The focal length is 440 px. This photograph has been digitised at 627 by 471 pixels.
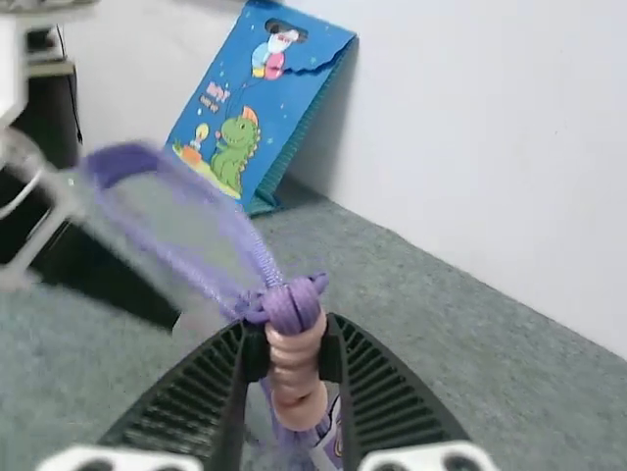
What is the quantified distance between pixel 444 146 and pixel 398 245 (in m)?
0.132

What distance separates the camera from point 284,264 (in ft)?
1.599

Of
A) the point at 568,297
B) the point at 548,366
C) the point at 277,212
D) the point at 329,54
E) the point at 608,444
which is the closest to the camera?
the point at 608,444

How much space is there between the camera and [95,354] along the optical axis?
35.3 cm

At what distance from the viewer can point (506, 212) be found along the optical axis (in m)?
0.471

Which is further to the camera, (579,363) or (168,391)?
(579,363)

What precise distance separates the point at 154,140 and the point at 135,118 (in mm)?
77

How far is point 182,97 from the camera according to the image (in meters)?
0.809

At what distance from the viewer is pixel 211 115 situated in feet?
1.956

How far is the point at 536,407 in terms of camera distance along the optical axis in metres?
0.368

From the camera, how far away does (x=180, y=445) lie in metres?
0.077

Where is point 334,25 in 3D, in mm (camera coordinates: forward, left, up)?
(534, -14, 254)

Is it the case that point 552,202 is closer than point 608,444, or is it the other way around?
point 608,444

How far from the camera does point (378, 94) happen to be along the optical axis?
0.528 meters

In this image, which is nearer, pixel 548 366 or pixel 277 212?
pixel 548 366

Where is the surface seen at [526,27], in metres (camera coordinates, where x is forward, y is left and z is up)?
(0.403, -0.185, 0.189)

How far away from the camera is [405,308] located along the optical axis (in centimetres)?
45.2

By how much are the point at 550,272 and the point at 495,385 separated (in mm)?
148

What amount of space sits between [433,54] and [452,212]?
0.568 ft

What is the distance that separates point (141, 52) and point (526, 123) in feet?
2.413

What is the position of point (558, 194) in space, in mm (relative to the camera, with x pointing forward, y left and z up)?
(431, -229, 40)

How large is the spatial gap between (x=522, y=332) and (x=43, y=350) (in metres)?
0.432

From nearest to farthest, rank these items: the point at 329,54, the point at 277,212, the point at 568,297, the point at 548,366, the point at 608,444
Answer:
1. the point at 608,444
2. the point at 548,366
3. the point at 568,297
4. the point at 329,54
5. the point at 277,212
